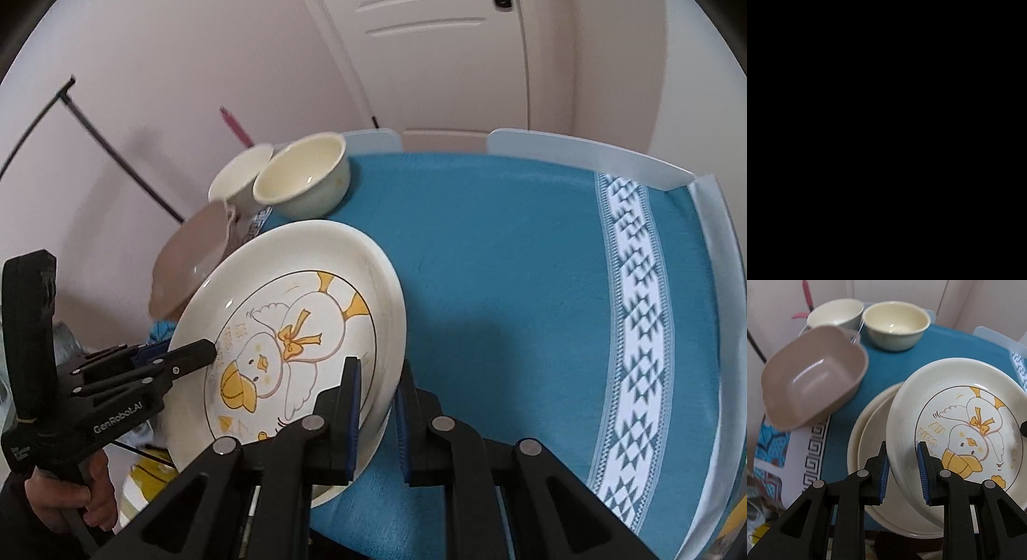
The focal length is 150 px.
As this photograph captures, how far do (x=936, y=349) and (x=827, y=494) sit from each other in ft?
0.991

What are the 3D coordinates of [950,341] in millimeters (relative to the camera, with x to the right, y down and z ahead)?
(139, -177, 273)

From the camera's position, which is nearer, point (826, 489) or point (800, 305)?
point (826, 489)

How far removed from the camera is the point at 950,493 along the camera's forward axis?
5.8cm

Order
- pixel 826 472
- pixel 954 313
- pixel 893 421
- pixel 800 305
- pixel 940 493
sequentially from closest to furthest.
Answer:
pixel 940 493
pixel 893 421
pixel 826 472
pixel 800 305
pixel 954 313

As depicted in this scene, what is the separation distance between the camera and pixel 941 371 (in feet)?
0.463

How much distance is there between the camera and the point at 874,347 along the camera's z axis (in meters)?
0.269

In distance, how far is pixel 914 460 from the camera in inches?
5.16

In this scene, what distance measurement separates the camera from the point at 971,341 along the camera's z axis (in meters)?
0.274

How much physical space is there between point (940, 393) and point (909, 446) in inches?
2.69

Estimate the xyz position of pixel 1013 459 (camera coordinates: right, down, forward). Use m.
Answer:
(0.151, 0.053, 0.125)

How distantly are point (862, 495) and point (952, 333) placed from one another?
36.2cm

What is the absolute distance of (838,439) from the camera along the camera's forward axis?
0.689ft

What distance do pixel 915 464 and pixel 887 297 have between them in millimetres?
1330

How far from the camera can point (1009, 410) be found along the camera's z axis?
0.138 meters

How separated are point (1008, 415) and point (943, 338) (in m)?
0.226

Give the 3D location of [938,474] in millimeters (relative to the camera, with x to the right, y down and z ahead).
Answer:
(27, 30, 73)

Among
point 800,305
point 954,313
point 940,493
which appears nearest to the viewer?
point 940,493

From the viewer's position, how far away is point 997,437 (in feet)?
0.456

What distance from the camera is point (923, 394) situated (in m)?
0.144

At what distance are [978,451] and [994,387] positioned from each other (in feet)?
0.272

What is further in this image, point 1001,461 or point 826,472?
point 826,472

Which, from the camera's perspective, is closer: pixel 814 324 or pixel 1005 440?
pixel 1005 440
